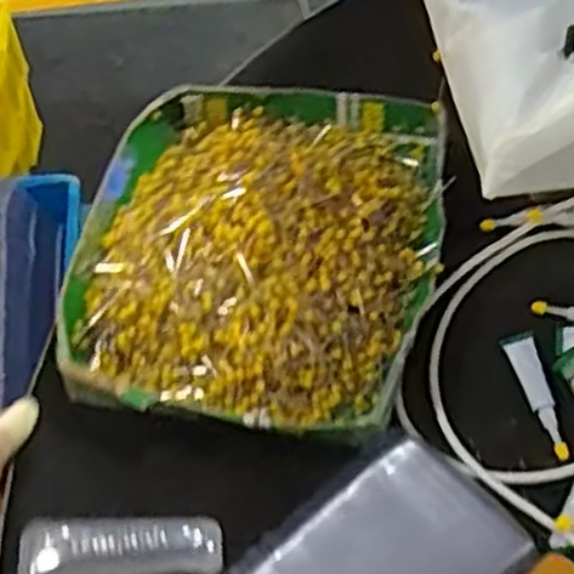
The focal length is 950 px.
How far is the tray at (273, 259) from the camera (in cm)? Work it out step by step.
Endpoints: (68, 271), (439, 271)
Actual span: about 24.9 cm
Span in the image = 439 - 68 = 371 px
Distance from the camera = focal length * actual span / span in the image = 950 * 24.9 / 371 = 63.8 cm
